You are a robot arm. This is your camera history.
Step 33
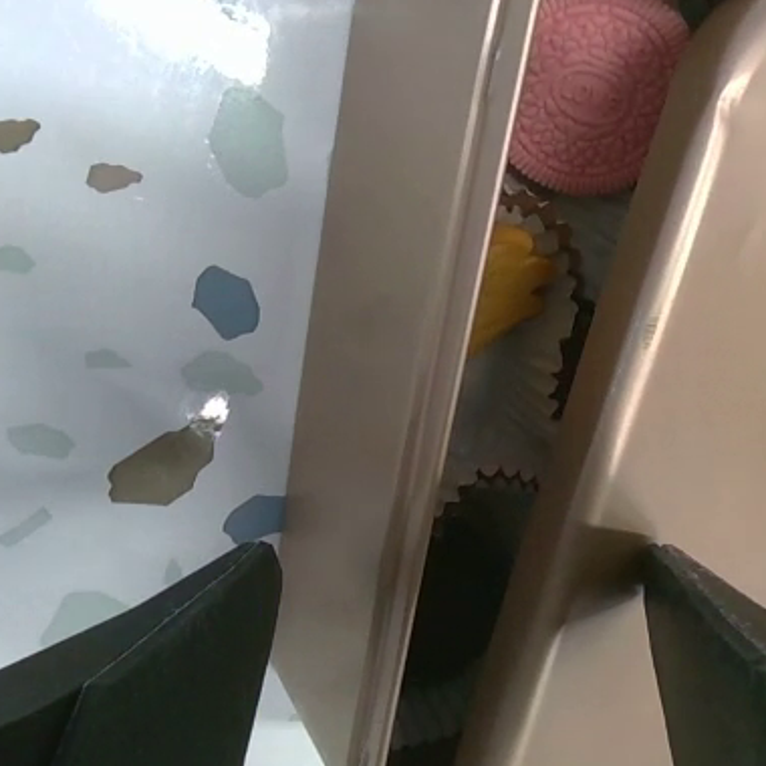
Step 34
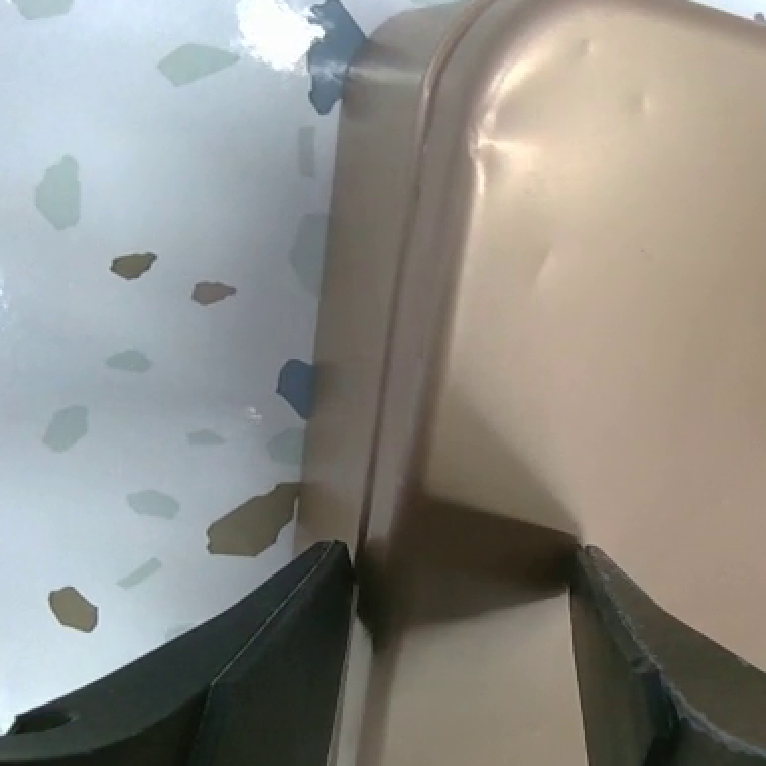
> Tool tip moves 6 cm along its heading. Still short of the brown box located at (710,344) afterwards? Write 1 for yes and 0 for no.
0
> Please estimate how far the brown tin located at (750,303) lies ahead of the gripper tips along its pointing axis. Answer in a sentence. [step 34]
For the fingertips to be even with the brown tin located at (750,303), the arm must advance 3.2 cm.
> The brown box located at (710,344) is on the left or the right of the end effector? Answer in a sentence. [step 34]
For alignment with the brown box located at (710,344), the direction of travel is right.
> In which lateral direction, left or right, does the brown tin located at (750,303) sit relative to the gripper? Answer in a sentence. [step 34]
To reach the brown tin located at (750,303), the hand has to go right.
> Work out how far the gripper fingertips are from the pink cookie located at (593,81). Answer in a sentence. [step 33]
The separation between the fingertips and the pink cookie located at (593,81) measures 9.7 cm.
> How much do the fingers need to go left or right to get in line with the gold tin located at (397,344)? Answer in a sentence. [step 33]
I need to move sideways to line up with the gold tin located at (397,344), and the move is 0.9 cm to the left.
